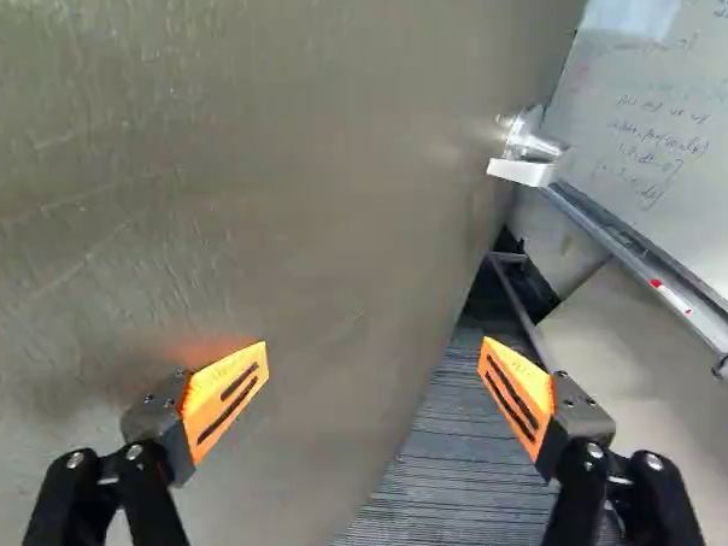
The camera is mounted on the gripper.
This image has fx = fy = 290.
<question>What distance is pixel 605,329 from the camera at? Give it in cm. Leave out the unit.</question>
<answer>108.0</answer>
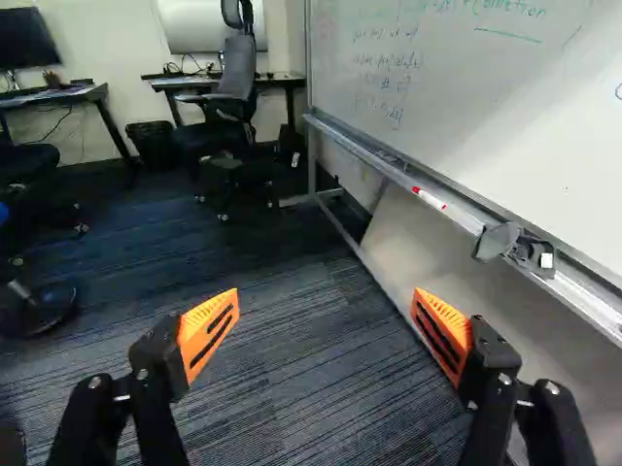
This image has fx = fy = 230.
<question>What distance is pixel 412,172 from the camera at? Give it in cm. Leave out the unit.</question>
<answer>77.7</answer>
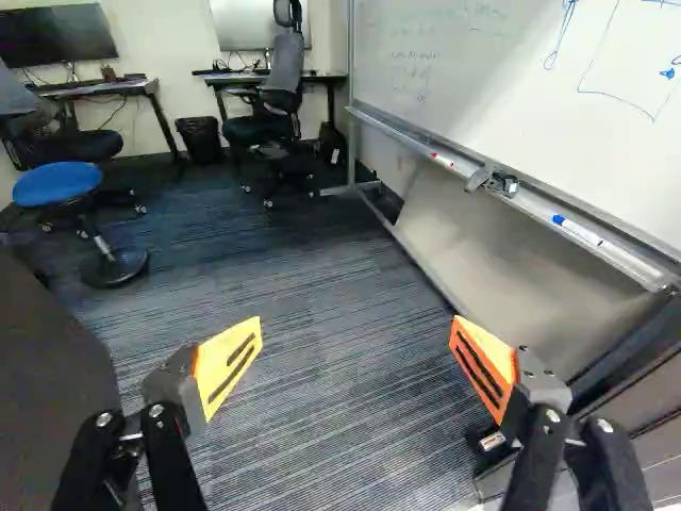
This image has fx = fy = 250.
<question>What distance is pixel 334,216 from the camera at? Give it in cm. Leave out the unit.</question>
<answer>191.2</answer>
